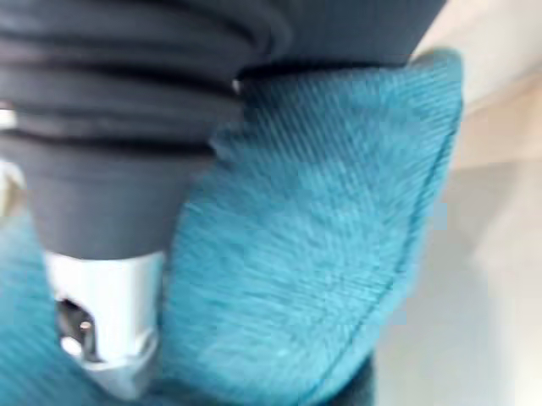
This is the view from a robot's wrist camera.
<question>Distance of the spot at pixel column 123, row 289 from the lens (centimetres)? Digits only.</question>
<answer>10.7</answer>
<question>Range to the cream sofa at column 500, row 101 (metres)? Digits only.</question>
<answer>0.150</answer>
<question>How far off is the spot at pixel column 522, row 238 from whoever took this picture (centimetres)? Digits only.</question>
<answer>13.5</answer>
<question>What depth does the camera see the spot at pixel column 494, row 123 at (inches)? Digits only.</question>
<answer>6.1</answer>
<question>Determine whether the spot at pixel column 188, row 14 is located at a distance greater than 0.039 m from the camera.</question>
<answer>Yes.</answer>
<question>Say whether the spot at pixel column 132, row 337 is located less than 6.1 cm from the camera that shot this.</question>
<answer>No.</answer>
